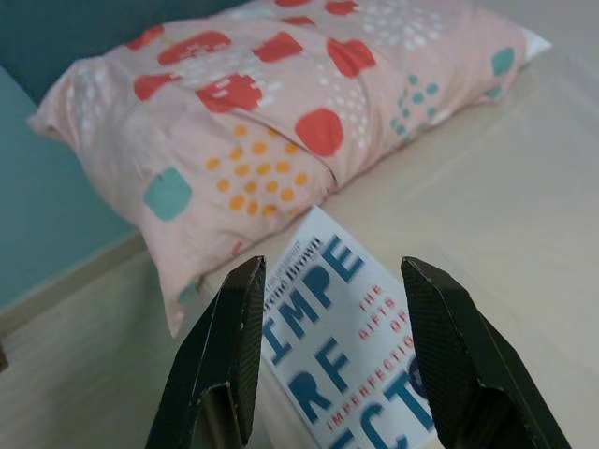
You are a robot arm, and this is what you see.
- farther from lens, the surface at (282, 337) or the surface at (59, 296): the surface at (59, 296)
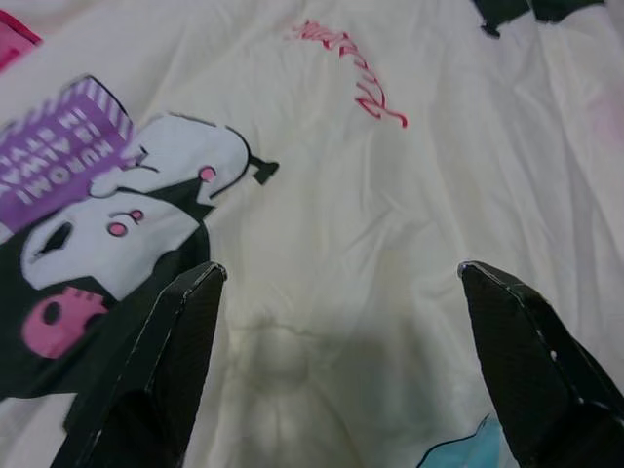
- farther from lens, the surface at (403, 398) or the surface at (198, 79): the surface at (198, 79)
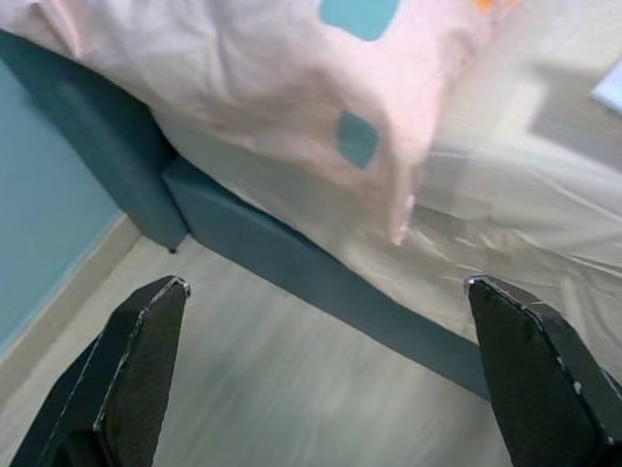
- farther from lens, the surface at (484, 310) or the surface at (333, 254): the surface at (333, 254)
